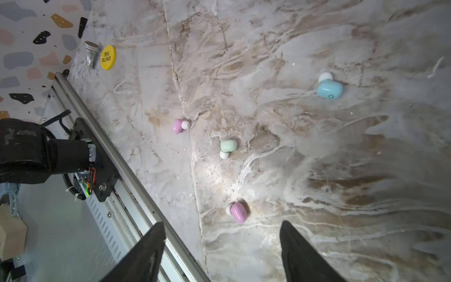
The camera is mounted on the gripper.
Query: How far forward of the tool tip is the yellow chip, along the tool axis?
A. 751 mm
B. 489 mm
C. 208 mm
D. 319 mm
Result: D. 319 mm
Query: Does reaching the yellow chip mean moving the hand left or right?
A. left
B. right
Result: A. left
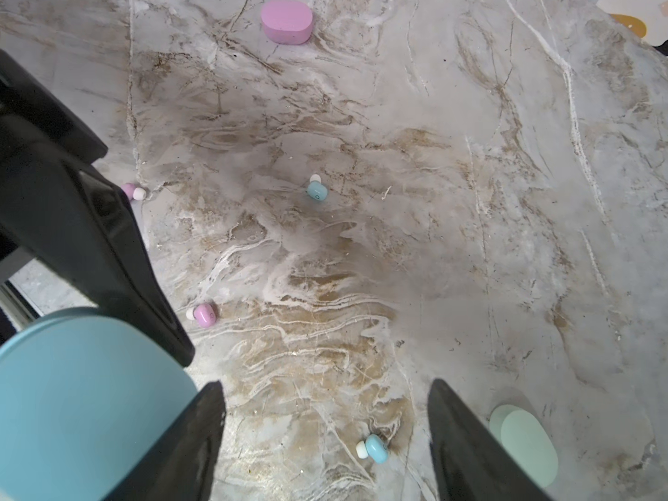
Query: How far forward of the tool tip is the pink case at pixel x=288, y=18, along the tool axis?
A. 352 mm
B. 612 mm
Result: A. 352 mm
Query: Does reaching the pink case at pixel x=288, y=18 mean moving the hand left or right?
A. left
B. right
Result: A. left
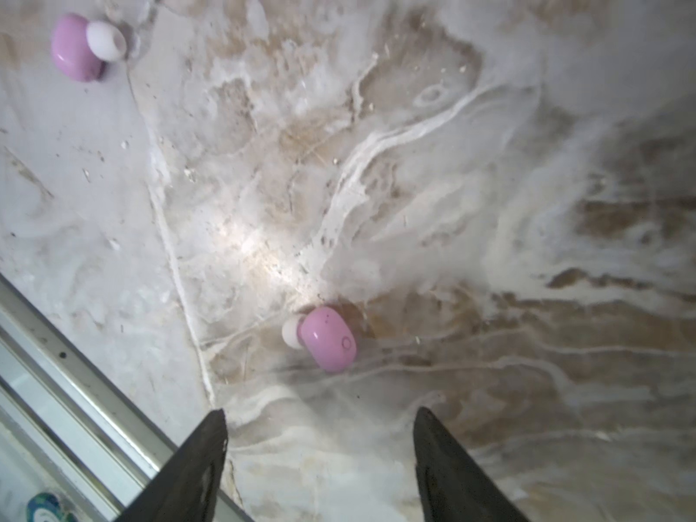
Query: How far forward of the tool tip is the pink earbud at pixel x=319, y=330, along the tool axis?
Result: 17 mm
